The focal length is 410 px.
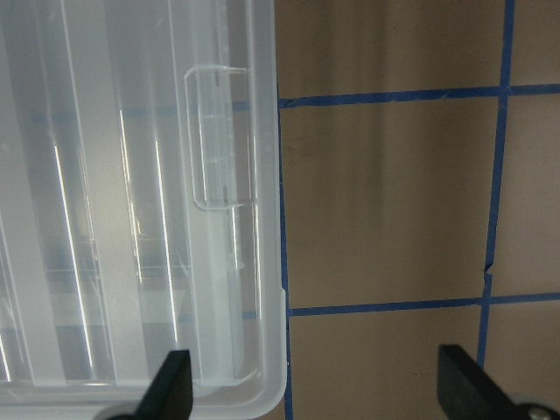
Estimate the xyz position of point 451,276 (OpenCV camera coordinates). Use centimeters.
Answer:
(19.8, 7.8, 47.4)

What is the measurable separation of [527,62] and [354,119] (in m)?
0.183

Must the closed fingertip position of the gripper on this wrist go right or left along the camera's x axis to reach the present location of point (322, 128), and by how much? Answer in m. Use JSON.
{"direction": "right", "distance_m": 0.031}

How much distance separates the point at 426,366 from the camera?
50.6cm

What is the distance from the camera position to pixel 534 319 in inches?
19.34

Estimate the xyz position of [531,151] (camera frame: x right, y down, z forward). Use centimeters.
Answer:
(26.9, -6.3, 43.7)

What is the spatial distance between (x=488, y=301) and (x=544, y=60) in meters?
0.271

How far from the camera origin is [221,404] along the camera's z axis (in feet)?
0.978

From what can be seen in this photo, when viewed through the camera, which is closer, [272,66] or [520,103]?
[272,66]

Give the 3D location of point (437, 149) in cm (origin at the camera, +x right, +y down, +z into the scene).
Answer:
(16.5, -6.5, 43.4)

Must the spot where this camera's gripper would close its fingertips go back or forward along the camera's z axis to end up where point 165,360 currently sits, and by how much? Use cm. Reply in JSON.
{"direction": "back", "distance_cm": 2.6}

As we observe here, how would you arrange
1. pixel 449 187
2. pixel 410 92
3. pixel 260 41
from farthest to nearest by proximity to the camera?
pixel 449 187
pixel 410 92
pixel 260 41

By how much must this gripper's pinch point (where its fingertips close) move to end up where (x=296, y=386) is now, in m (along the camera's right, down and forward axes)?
(0.006, 0.163, 0.350)

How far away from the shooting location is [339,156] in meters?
0.434

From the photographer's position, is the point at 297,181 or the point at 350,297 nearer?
the point at 297,181

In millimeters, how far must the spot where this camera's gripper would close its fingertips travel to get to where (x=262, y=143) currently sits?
144

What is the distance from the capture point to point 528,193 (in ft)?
1.473

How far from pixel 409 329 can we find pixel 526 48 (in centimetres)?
33.2

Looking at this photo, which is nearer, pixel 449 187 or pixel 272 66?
pixel 272 66

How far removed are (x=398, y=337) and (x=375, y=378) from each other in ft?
0.207

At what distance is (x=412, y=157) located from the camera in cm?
43.6

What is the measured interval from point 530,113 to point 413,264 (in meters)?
0.203

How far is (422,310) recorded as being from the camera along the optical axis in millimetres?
485

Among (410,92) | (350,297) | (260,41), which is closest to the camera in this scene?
(260,41)

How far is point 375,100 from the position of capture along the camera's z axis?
1.376ft

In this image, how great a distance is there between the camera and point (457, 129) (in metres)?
0.429

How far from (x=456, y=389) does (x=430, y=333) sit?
0.396m
